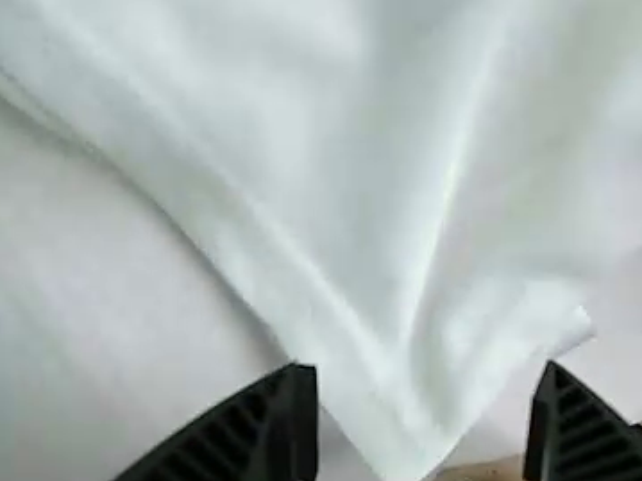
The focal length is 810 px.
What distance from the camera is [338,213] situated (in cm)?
19.7

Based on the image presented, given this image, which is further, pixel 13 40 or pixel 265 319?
pixel 265 319

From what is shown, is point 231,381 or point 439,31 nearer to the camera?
point 439,31

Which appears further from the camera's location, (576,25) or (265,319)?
(265,319)

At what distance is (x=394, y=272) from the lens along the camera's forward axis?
20.3 cm

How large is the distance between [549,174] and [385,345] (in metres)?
0.06

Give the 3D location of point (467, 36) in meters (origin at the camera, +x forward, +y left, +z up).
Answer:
(0.176, -0.032, 0.044)

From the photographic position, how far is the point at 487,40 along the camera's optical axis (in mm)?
177

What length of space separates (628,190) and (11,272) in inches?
6.01

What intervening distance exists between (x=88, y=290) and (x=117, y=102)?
1.99 inches

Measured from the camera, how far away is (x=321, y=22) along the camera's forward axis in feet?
0.57

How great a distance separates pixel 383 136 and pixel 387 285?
39mm

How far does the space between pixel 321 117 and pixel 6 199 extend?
76 mm

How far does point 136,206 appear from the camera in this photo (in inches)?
7.64

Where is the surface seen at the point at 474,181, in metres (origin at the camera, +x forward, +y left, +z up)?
(0.194, -0.037, 0.014)

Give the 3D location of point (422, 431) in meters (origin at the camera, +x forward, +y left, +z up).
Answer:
(0.224, -0.029, -0.054)

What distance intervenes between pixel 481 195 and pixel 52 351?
0.12 meters

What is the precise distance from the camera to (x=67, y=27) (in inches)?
6.83

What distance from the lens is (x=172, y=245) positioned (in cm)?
20.0

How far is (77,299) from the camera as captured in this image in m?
0.21

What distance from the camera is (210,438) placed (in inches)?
4.47
